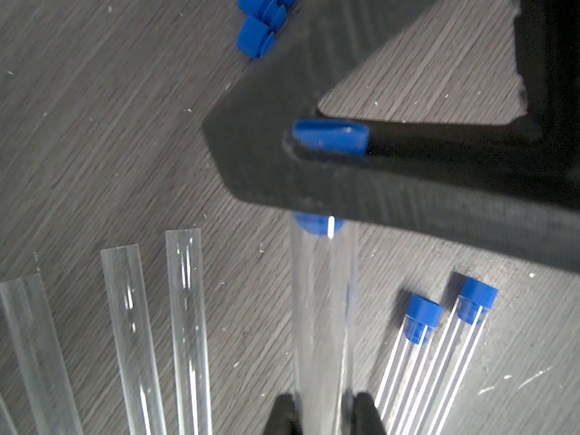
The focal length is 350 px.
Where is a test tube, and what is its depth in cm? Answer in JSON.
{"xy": [22, 292], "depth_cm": 16.3}
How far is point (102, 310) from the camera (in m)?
0.17
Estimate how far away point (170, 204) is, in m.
0.17
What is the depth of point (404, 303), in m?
0.18
